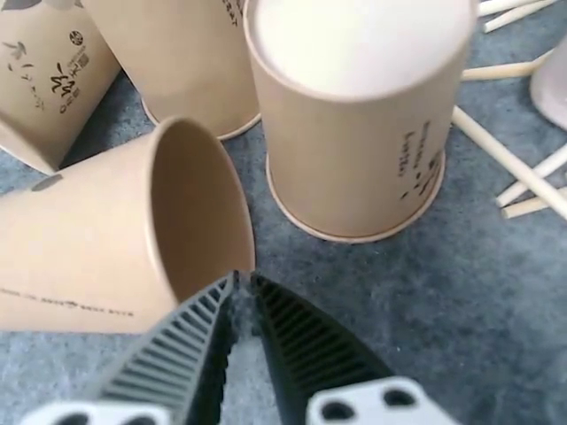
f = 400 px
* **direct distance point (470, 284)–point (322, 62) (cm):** 9.8
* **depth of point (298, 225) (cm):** 14.8
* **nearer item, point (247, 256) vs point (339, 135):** point (339, 135)
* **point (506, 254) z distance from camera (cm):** 13.9
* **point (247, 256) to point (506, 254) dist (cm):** 9.0
